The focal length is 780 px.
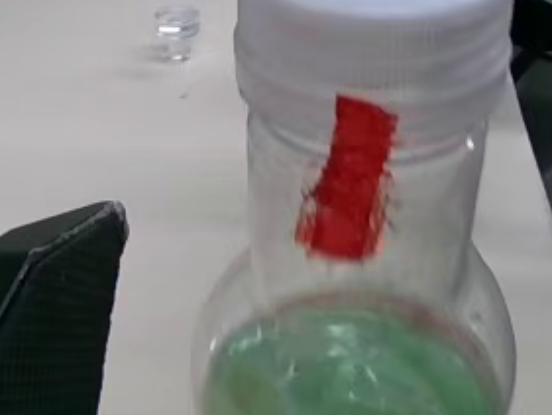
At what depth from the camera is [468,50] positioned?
0.302 feet

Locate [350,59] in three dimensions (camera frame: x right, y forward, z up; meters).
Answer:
(0.009, 0.091, 0.017)

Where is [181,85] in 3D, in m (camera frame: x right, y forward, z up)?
(-0.058, 0.474, 0.075)

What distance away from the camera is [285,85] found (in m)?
0.097

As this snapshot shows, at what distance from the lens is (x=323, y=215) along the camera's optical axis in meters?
0.109

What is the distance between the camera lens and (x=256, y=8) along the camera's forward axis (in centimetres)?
9.5

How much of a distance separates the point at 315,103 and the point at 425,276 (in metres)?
0.041

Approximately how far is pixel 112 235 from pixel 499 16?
5.5 cm

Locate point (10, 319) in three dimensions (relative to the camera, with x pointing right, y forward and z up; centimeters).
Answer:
(-2.3, 7.0, -1.0)

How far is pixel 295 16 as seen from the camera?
9.1cm

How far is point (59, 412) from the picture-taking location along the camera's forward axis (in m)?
0.079

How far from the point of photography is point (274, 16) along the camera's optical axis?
0.093 m

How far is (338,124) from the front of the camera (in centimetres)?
9.6

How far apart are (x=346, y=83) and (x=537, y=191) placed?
309 millimetres

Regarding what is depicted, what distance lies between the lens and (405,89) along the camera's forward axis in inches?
3.63
